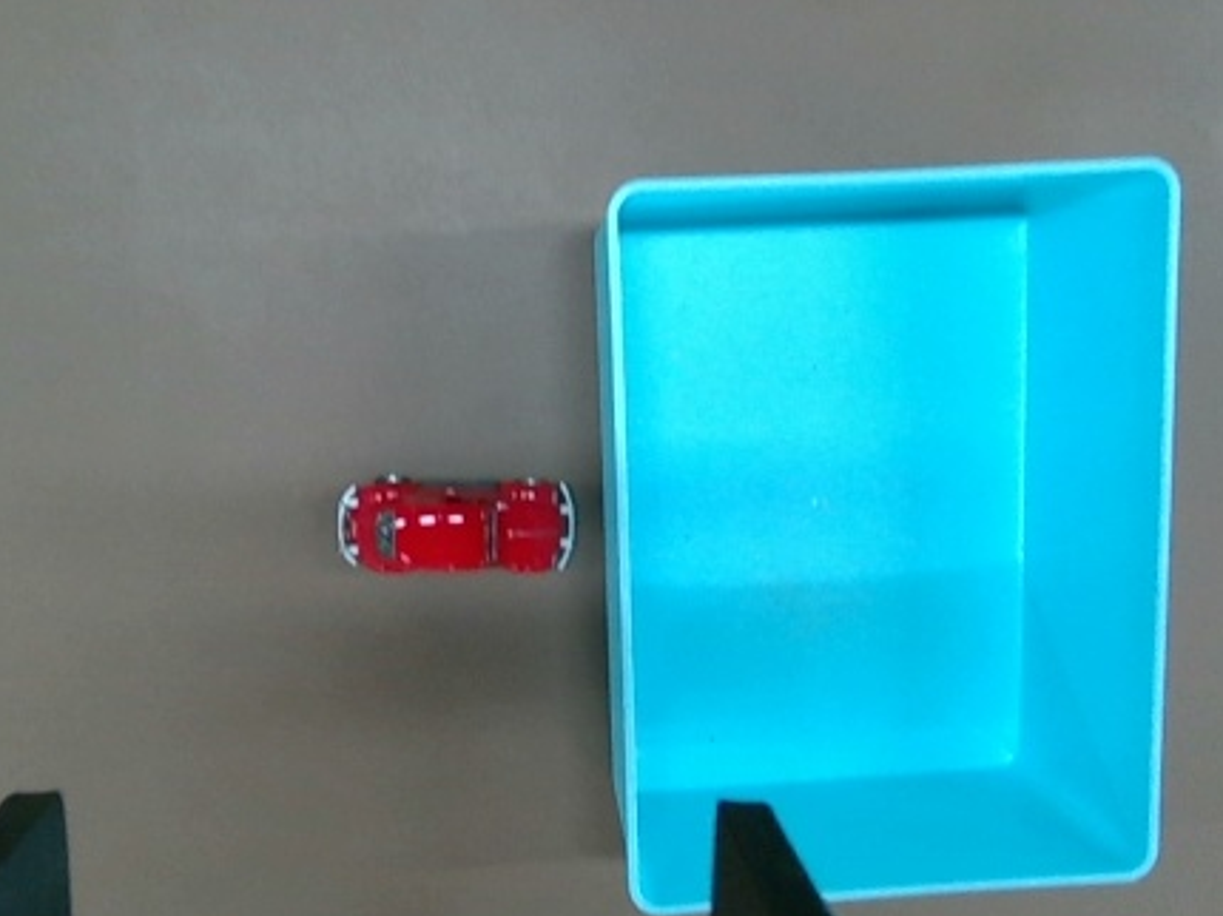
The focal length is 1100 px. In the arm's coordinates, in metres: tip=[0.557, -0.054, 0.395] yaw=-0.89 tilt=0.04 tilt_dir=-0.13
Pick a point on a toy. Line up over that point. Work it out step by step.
Toy: at (405, 524)
Going straight down, the gripper lands at: (423, 474)
Error right in the picture: about -0.009 m
Error up in the picture: about -0.019 m
Picture right, in the arm's axes = (cos(yaw), sin(yaw)) = (cos(-0.89), sin(-0.89)) = (0.629, -0.777)
Picture up, in the arm's axes = (-sin(yaw), cos(yaw)) = (0.777, 0.629)
Move = error right * picture right + error up * picture up = -0.009 * (0.629, -0.777) + (-0.019) * (0.777, 0.629) = (-0.020, -0.005) m
New position = tip + move = (0.557, -0.054) + (-0.020, -0.005) = (0.537, -0.059) m
Length of the move = sqrt((-0.020)^2 + (-0.005)^2) = 0.021 m
Lined up before the move (within 0.02 m)? 0.021 >= 0.02, so no
